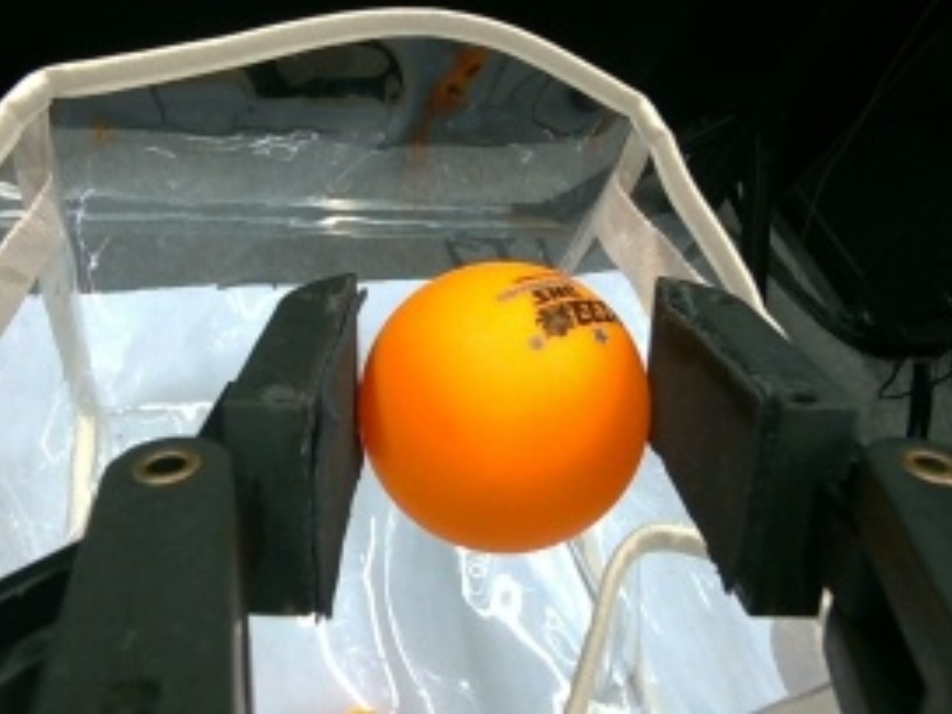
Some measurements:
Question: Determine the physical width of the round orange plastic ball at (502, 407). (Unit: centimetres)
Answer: In reality, the round orange plastic ball at (502, 407) is 3.3 centimetres wide.

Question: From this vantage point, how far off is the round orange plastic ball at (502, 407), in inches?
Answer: The camera sees the round orange plastic ball at (502, 407) at a depth of 3.0 inches.

